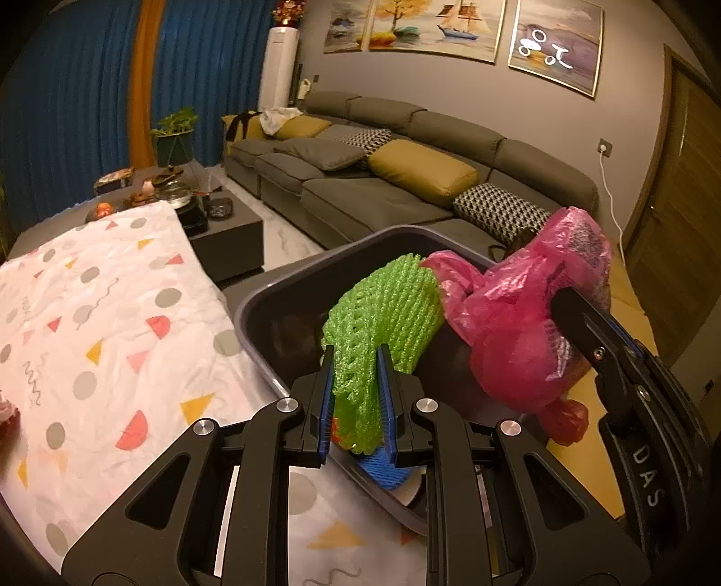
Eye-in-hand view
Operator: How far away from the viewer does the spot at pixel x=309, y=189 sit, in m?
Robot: 1.370 m
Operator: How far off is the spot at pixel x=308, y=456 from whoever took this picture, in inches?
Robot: 2.5 in
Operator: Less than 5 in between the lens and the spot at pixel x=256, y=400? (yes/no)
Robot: no
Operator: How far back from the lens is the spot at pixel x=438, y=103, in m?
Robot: 1.614 m
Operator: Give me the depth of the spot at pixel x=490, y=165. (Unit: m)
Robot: 1.382 m
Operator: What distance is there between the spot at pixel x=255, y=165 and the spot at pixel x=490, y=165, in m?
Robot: 1.563 m
